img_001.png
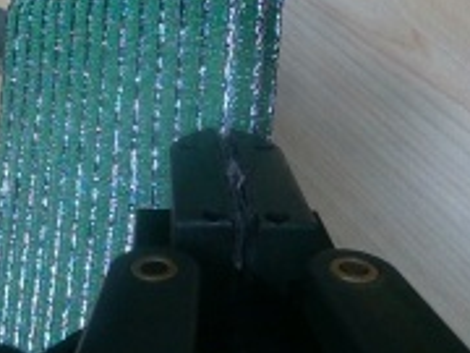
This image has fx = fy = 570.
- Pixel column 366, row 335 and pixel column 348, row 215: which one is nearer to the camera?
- pixel column 366, row 335
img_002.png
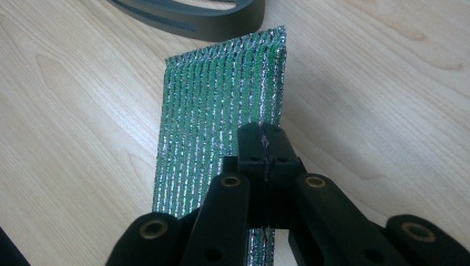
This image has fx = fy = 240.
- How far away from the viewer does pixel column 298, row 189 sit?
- roughly 2.8 inches
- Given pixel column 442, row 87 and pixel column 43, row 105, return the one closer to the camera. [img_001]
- pixel column 43, row 105
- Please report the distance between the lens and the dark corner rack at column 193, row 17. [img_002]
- roughly 6.4 inches
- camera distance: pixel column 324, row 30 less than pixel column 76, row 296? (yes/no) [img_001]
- no
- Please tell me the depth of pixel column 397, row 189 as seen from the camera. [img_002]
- roughly 6.9 inches
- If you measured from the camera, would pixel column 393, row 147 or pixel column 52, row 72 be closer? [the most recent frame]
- pixel column 393, row 147
